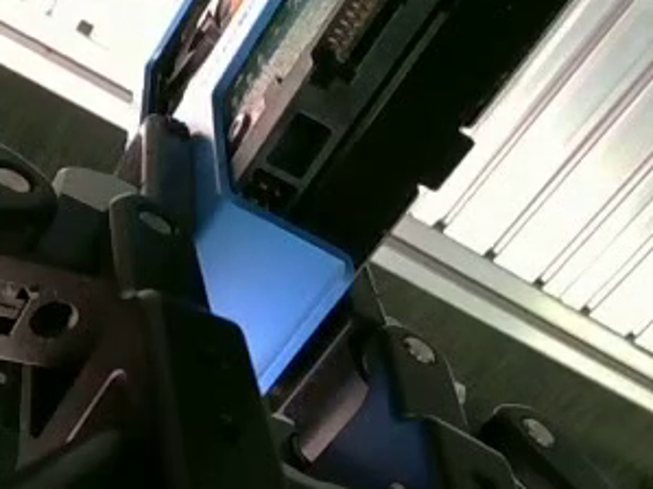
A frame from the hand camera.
| distance camera to pixel (22, 99) | 130 cm |
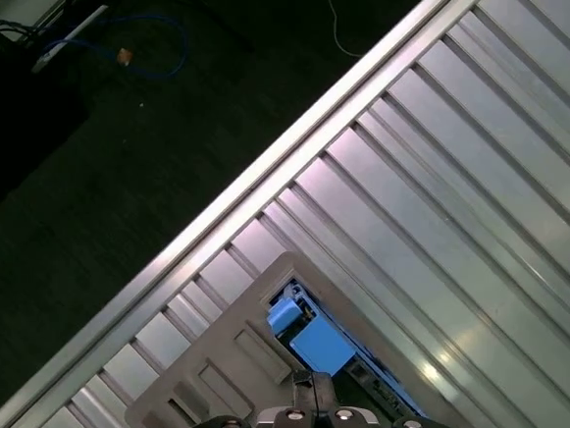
| distance camera to pixel (436, 387) | 34 cm |
